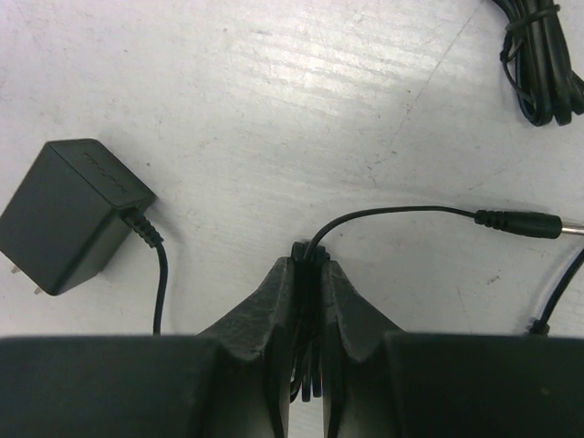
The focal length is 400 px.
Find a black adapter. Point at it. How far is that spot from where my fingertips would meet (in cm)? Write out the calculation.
Where the fingertips would meet: at (307, 267), depth ≈ 14.9 cm
Black adapter: at (64, 225), depth ≈ 13.9 cm
Ahead = object depth - fingertip depth = 13.9 - 14.9 = -1.0 cm
Right of the fingertips ≈ -8.6 cm
Down from the fingertips ≈ -1.6 cm
Distance = √(ahead² + right² + down²) = √((-1.0)² + (-8.6)² + (-1.6)²) = 8.8 cm
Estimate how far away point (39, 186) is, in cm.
13.7
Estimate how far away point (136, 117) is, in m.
0.151
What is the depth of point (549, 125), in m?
0.126
